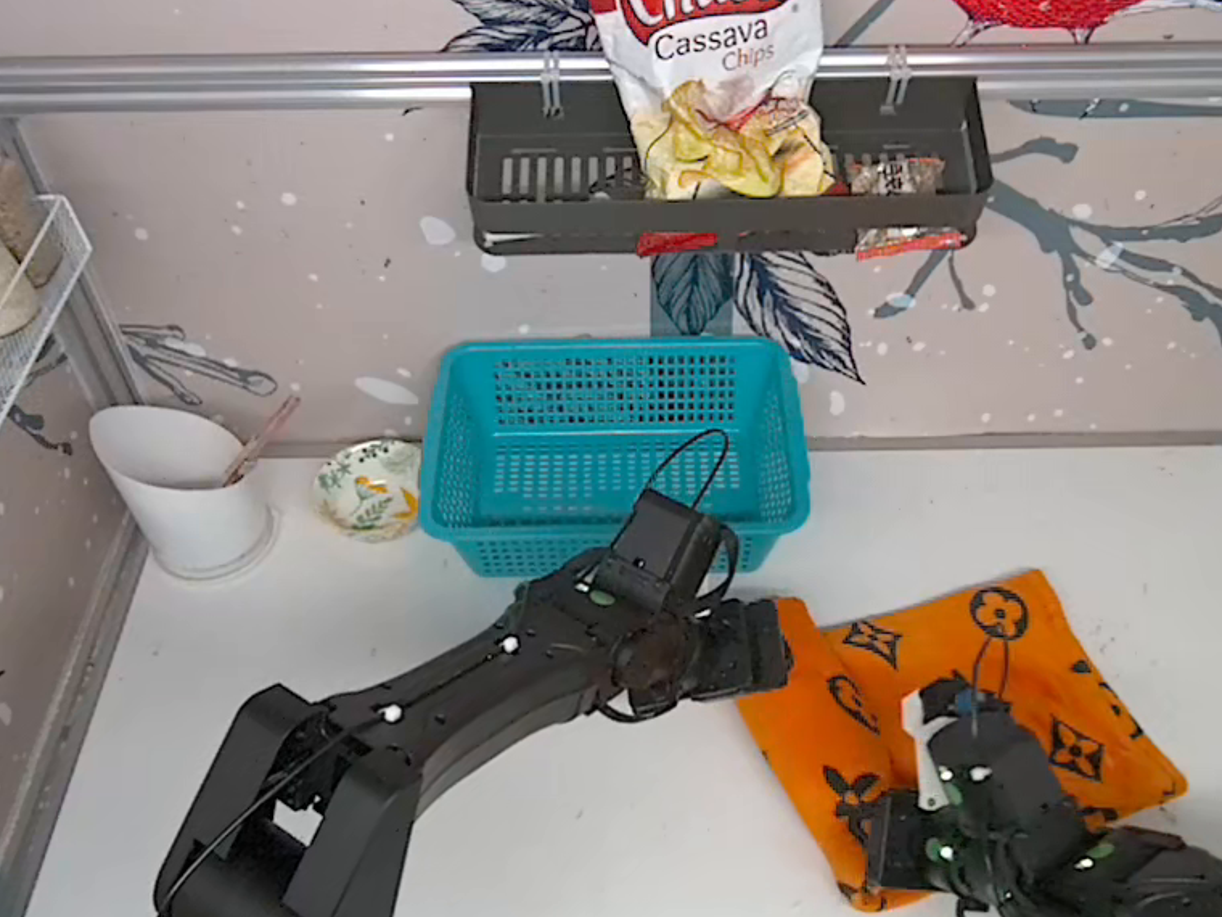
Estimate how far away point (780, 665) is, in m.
0.85
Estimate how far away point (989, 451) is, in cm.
125.4
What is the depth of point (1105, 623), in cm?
109.3
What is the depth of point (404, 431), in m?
1.26
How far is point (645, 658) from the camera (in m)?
0.72
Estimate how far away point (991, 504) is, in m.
1.20
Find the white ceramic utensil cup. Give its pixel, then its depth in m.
(187, 478), 1.108 m
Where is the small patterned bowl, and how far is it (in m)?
(372, 491), 1.189 m
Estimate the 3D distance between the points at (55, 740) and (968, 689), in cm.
81.8
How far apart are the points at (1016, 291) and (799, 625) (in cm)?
42.7
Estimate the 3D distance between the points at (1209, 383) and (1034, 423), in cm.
18.1
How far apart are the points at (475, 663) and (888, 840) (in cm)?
34.9
